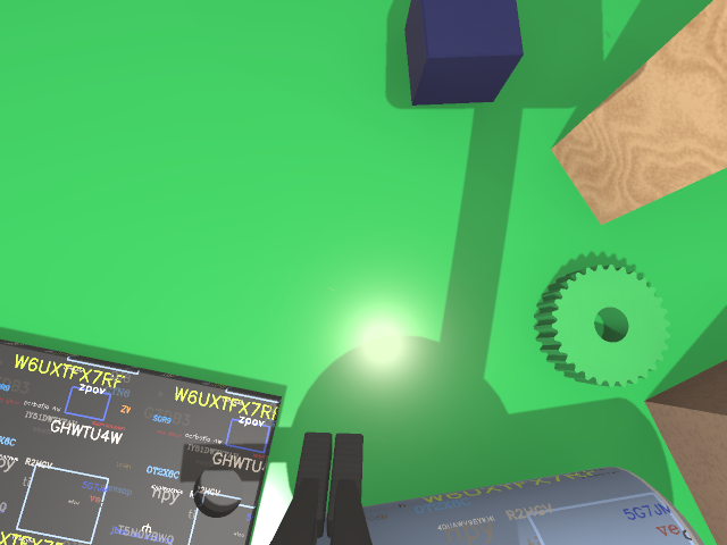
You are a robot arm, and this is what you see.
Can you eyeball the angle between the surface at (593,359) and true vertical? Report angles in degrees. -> 90°.
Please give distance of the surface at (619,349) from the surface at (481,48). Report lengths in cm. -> 12.3 centimetres.
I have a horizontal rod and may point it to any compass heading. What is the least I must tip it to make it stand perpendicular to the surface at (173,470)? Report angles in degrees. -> 90°.
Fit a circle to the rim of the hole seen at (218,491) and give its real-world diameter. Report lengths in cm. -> 1.8 centimetres.
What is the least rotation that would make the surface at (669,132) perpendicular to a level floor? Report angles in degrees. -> 0°.
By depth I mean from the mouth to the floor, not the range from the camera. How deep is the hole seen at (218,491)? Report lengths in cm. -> 0.6 centimetres.
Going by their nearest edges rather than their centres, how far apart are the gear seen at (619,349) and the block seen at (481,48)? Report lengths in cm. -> 8.1 centimetres.
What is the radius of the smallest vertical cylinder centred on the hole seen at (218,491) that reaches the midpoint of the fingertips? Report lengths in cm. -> 4.6 centimetres.
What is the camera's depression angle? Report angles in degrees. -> 81°.
